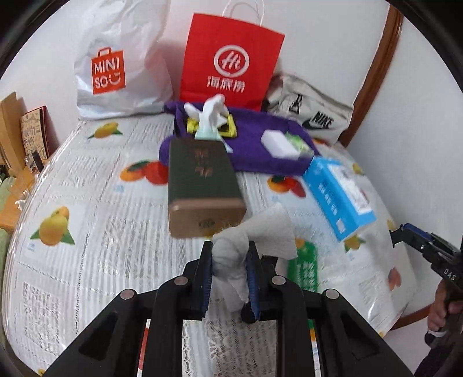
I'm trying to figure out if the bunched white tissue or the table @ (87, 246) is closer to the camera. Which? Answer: The bunched white tissue
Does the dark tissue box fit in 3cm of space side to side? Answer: No
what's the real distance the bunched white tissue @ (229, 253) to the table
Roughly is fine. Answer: ~18cm
